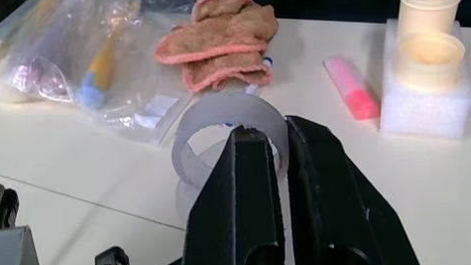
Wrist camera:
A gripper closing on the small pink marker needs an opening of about 1.2 inches.
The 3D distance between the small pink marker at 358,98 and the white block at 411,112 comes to 2.5 inches.
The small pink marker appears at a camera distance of 16.8 inches.
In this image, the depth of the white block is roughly 14.8 inches.
